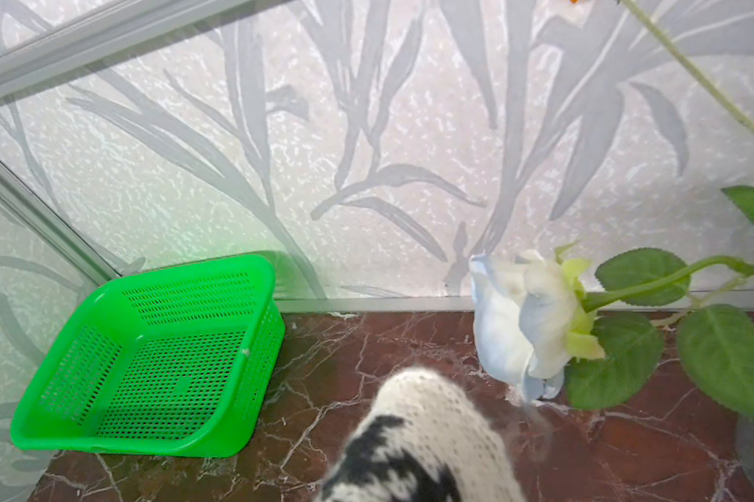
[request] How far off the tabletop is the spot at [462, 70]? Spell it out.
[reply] twenty-five centimetres
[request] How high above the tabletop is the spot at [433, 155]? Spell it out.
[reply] eighteen centimetres
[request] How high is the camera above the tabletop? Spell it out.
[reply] forty-seven centimetres
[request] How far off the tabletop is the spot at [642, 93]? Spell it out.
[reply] twenty centimetres
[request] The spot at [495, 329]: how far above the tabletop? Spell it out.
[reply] twenty-eight centimetres
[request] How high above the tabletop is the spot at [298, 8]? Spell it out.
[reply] thirty-four centimetres
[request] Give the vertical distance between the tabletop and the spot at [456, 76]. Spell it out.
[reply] twenty-five centimetres
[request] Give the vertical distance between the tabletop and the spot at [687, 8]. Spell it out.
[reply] twenty-six centimetres
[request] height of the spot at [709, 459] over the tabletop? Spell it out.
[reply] zero centimetres
